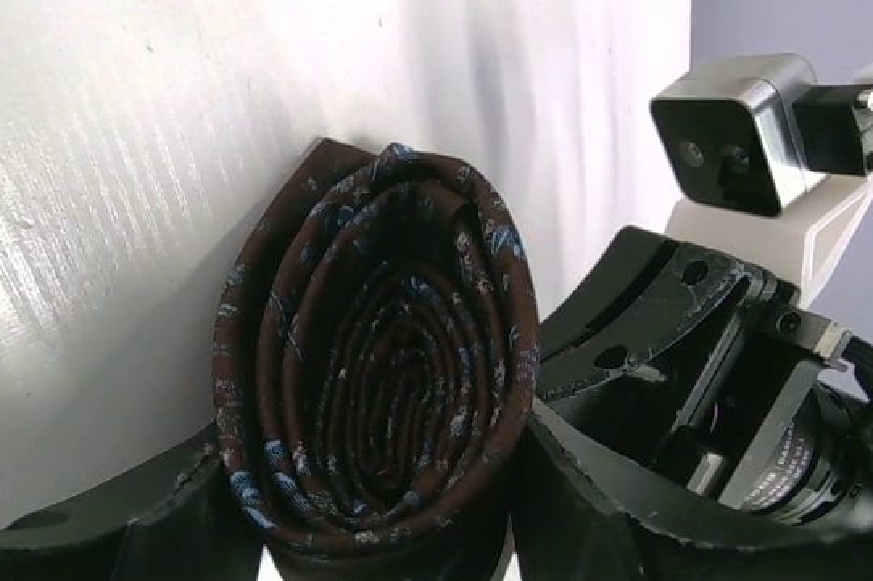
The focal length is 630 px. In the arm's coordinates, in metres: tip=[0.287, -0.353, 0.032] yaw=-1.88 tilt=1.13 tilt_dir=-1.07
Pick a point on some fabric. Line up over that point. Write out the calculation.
Fabric: pixel (376, 342)
Going straight down, the gripper lands at: (316, 388)
Gap right in the picture ≈ -0.013 m (measured in the arm's xy plane; from this camera angle, the point appears right of the landing spot)
Gap up in the picture ≈ 0.018 m
Picture right, in the arm's axes = (cos(yaw), sin(yaw)) = (cos(-1.88), sin(-1.88)) = (-0.304, -0.953)
Picture up, in the arm's axes = (-sin(yaw), cos(yaw)) = (0.953, -0.304)
Move = gap right · picture right + gap up · picture up = -0.013 · (-0.304, -0.953) + 0.018 · (0.953, -0.304) = (0.021, 0.007) m
Target = tip + move = (0.287, -0.353) + (0.021, 0.007) = (0.308, -0.346) m
Distance to move = √(0.021² + 0.007²) = 0.022 m
Lined up to begin with (within 0.02 m)? 0.022 ≥ 0.02, so no
